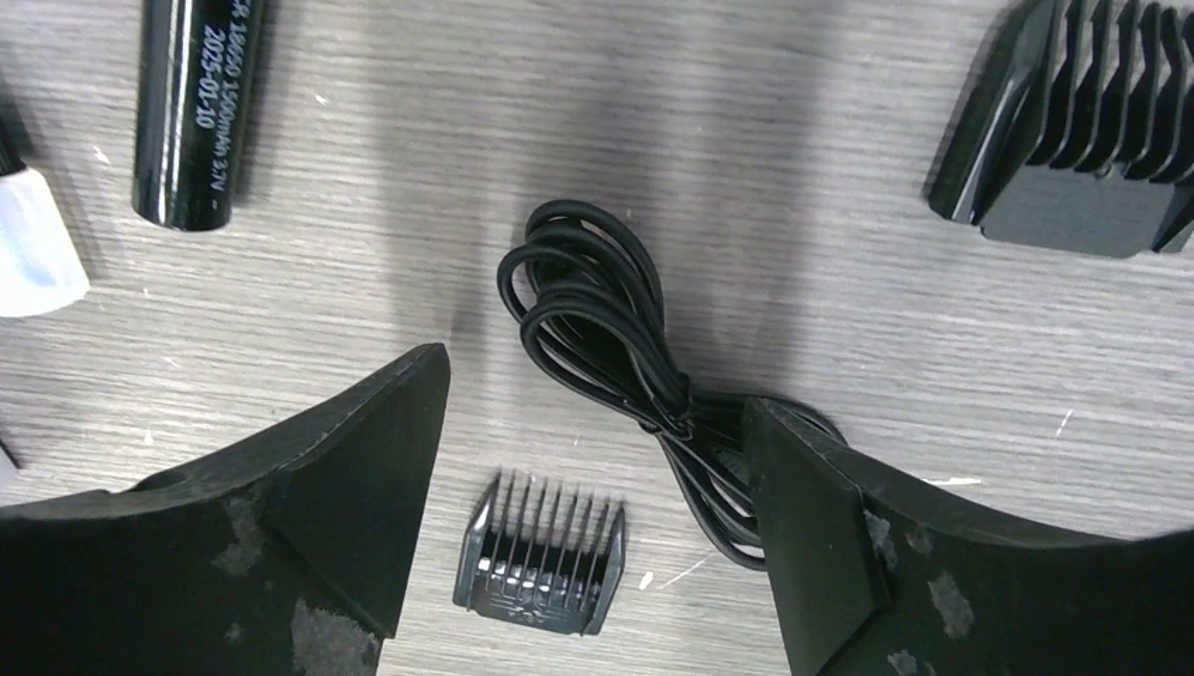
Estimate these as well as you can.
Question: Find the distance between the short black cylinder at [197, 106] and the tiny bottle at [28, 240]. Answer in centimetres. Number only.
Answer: 5.9

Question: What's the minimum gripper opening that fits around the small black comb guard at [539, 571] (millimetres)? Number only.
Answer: 49

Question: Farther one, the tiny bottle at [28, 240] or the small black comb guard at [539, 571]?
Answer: small black comb guard

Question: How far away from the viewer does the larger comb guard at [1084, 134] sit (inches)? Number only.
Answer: 4.3

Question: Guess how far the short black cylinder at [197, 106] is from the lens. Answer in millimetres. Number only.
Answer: 116

